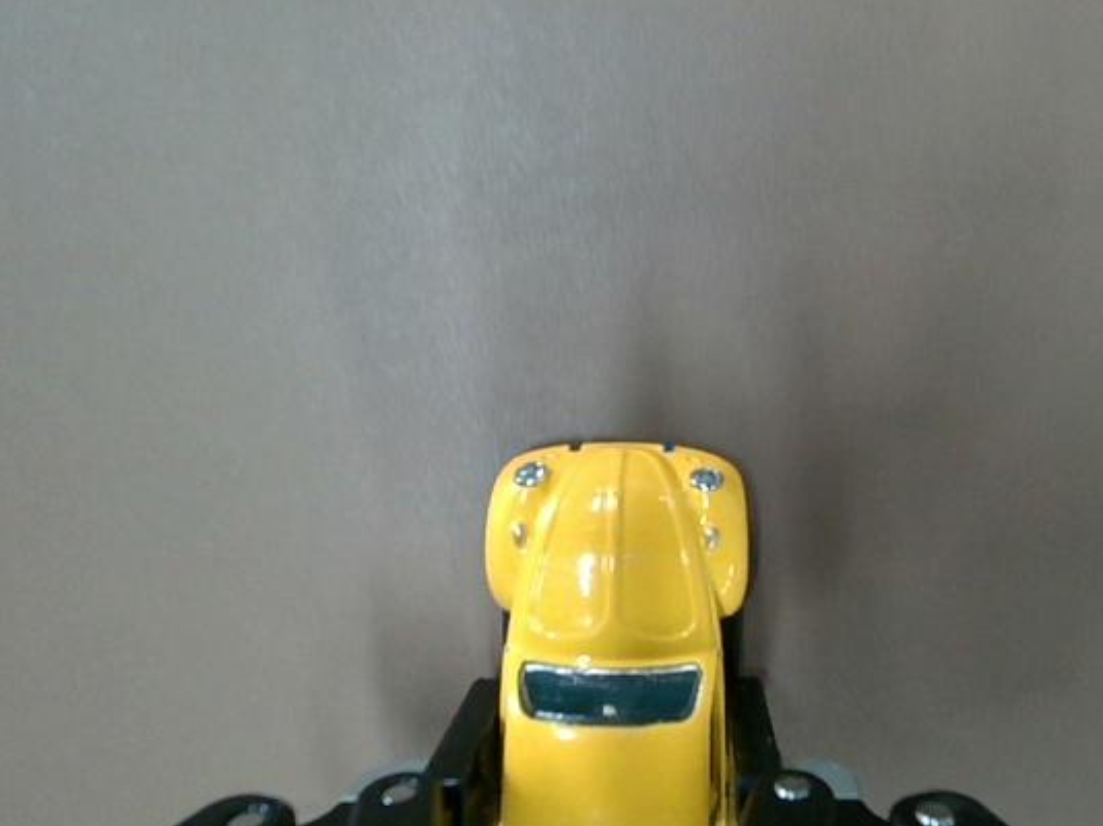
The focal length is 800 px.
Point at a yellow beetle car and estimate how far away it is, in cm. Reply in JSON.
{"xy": [614, 542], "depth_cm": 12.9}
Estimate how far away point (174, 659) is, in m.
0.158
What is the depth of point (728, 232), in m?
0.149
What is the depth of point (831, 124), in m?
0.147
